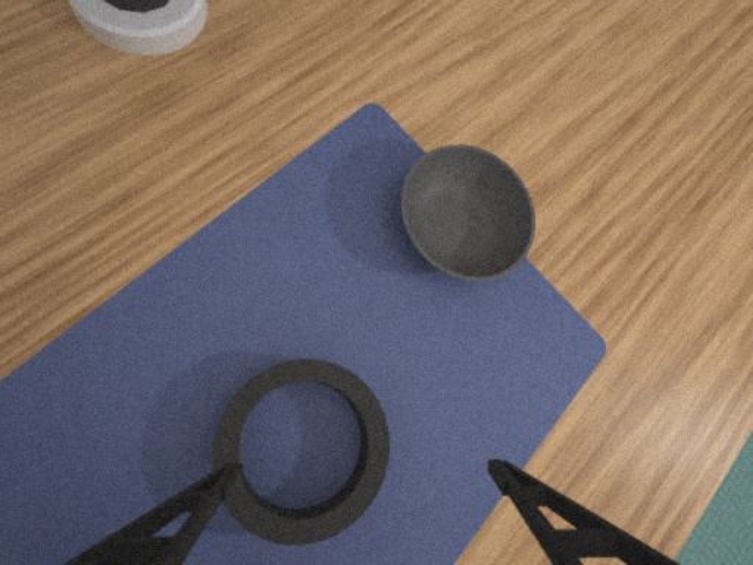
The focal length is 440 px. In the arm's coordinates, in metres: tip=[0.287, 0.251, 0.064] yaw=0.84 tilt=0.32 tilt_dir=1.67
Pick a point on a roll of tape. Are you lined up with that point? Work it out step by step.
Roll of tape: pixel (343, 500)
Spot straight below the gripper: (321, 432)
Error right in the image ≈ 0.011 m
Error up in the image ≈ -0.036 m
Image right, in the arm's axes = (cos(yaw), sin(yaw)) = (cos(0.84), sin(0.84)) = (0.667, 0.745)
Image up, in the arm's axes = (-sin(yaw), cos(yaw)) = (-0.745, 0.667)
Move = error right * image right + error up * image up = 0.011 * (0.667, 0.745) + (-0.036) * (-0.745, 0.667) = (0.034, -0.016) m
Goal = tip + move = (0.287, 0.251) + (0.034, -0.016) = (0.321, 0.235) m
Distance to move = sqrt(0.034^2 + (-0.016)^2) = 0.038 m
Lined up (within 0.02 m)? 0.038 >= 0.02, so no
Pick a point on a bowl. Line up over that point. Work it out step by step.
Bowl: pixel (468, 212)
Spot straight below the gripper: (321, 432)
Error right in the image ≈ 0.111 m
Error up in the image ≈ 0.158 m
Image right, in the arm's axes = (cos(yaw), sin(yaw)) = (cos(0.84), sin(0.84)) = (0.667, 0.745)
Image up, in the arm's axes = (-sin(yaw), cos(yaw)) = (-0.745, 0.667)
Move = error right * image right + error up * image up = 0.111 * (0.667, 0.745) + 0.158 * (-0.745, 0.667) = (-0.044, 0.188) m
Goal = tip + move = (0.287, 0.251) + (-0.044, 0.188) = (0.243, 0.439) m
Distance to move = sqrt((-0.044)^2 + 0.188^2) = 0.193 m
Lined up to begin with (within 0.02 m)? 0.193 >= 0.02, so no
